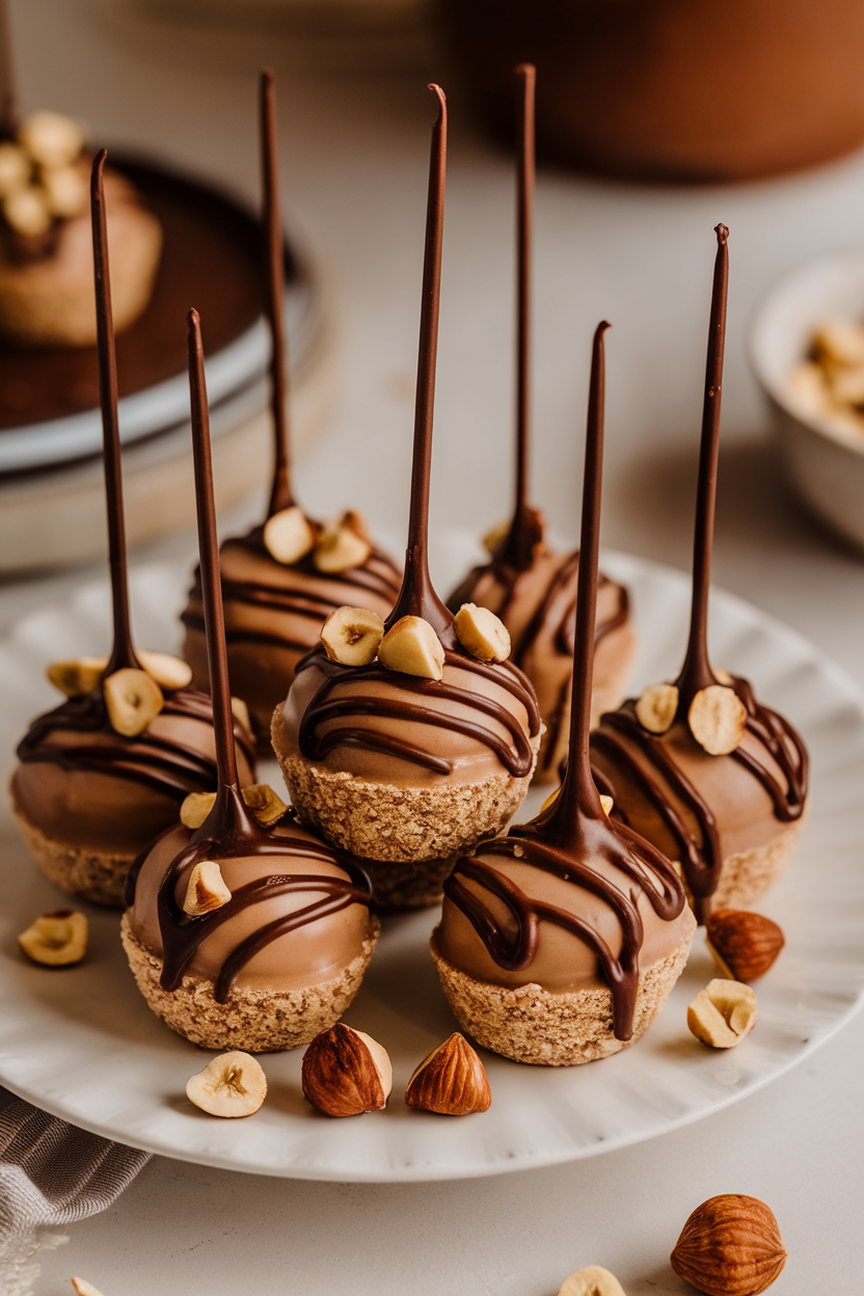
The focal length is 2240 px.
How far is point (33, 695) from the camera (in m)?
0.44
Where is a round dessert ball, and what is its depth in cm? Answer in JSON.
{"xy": [249, 940], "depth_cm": 33.7}
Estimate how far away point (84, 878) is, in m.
0.38
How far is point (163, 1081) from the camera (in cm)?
34.2
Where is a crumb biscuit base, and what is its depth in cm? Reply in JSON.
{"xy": [401, 811], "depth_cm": 34.5}
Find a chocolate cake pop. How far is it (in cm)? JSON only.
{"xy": [414, 701], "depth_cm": 34.2}
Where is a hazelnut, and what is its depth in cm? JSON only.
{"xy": [346, 1072], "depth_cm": 33.5}
